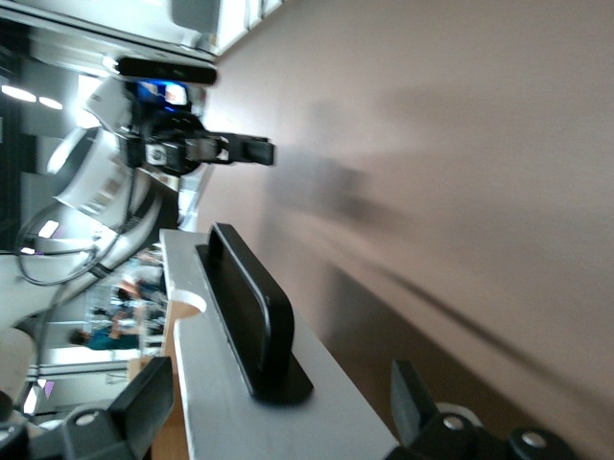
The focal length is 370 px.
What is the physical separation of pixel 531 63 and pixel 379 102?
0.508 ft

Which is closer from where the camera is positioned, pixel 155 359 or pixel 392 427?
pixel 155 359

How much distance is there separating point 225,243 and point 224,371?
0.281 ft

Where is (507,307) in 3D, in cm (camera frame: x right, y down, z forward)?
(11.8, 4.5, 22.0)

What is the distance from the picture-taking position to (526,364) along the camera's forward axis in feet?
0.678

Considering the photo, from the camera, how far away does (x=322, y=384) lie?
16.3 cm

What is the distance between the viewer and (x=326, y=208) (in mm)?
439

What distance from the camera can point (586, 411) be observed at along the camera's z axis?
7.03 inches

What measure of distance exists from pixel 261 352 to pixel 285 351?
0.016m

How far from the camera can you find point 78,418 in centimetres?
10.3

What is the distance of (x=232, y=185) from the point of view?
0.865 metres

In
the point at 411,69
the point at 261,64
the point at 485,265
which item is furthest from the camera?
the point at 261,64

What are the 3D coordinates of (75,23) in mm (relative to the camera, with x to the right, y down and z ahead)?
(-700, -623, 1100)

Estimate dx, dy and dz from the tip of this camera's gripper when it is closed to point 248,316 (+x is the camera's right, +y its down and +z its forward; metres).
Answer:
(-0.022, -0.014, 0.035)

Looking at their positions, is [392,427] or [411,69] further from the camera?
[411,69]

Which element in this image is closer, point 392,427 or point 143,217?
point 392,427

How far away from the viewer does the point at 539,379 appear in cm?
20.0

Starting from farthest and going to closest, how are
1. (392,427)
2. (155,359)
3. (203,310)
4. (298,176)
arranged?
(298,176)
(392,427)
(203,310)
(155,359)

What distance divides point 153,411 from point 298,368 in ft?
0.207

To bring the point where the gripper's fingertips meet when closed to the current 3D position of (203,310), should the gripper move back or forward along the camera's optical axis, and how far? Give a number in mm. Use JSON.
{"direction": "forward", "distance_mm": 48}

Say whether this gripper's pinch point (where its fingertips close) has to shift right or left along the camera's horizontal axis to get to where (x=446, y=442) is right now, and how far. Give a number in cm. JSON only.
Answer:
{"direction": "right", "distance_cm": 4.6}

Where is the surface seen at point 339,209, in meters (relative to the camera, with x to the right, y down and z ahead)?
(0.033, -0.025, 0.412)

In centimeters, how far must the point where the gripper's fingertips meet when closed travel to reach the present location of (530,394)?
14.3

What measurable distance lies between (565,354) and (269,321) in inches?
6.02

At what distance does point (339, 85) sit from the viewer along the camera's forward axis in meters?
0.431

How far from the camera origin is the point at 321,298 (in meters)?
0.435

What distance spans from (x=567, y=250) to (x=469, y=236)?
6.4cm
